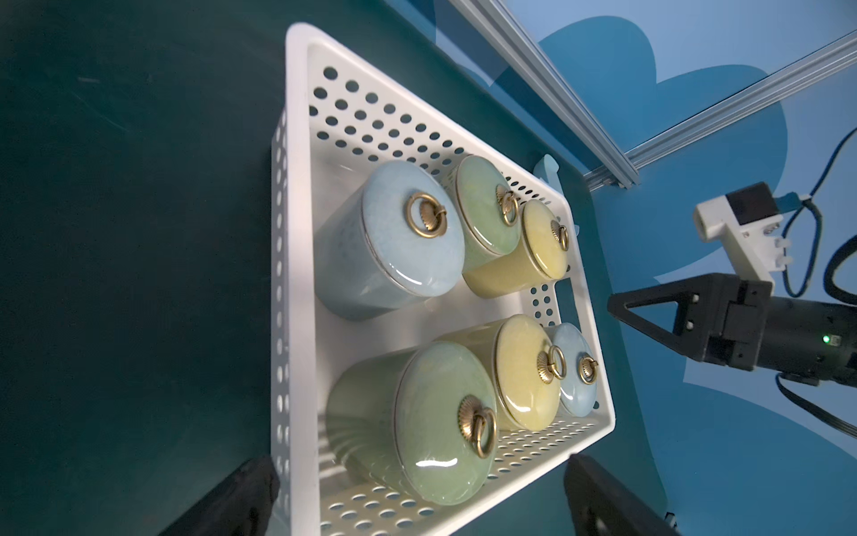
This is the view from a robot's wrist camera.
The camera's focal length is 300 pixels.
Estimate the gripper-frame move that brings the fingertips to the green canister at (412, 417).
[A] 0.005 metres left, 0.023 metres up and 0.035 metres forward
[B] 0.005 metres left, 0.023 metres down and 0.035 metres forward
[B] 0.005 metres left, 0.023 metres down and 0.035 metres forward
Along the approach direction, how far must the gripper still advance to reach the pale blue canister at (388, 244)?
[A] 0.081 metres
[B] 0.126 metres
[A] 0.081 metres
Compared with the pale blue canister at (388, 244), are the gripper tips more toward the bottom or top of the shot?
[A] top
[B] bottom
[B] bottom
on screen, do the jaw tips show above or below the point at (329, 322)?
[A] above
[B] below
[B] below
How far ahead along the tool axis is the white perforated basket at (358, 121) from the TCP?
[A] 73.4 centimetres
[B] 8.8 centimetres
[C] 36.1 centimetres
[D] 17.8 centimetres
[D] 17.8 centimetres
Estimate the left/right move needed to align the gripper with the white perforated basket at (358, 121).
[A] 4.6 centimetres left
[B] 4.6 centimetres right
[A] 4.6 centimetres left
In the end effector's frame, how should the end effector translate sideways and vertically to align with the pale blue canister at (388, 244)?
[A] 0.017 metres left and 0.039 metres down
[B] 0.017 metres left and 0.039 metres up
[B] 0.017 metres left and 0.039 metres up
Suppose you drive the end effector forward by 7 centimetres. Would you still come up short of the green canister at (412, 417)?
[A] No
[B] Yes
[A] No
